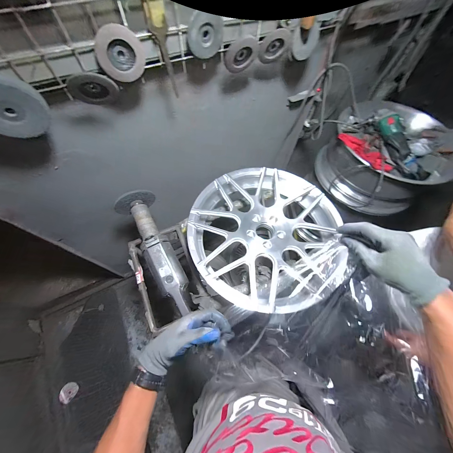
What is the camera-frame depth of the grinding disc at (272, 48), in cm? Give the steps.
Edge pixels: (286, 29), (261, 62)
True size across the line of sight ≈ 11.7 cm
Size in pixels = √((286 - 261)² + (62 - 29)²) = 41 px
Focal length ≈ 190 px
Distance = focal length · true size / size in pixels = 190 · 11.7 / 41 = 54.2 cm
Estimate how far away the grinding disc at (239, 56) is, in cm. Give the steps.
Edge pixels: (254, 37), (227, 70)
True size across the line of sight ≈ 11.4 cm
Size in pixels = √((254 - 227)² + (70 - 37)²) = 43 px
Distance = focal length · true size / size in pixels = 190 · 11.4 / 43 = 50.4 cm
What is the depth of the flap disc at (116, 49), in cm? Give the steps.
Edge pixels: (119, 24), (120, 82)
True size across the line of sight ≈ 12.3 cm
Size in pixels = √((120 - 119)² + (82 - 24)²) = 58 px
Distance = focal length · true size / size in pixels = 190 · 12.3 / 58 = 40.3 cm
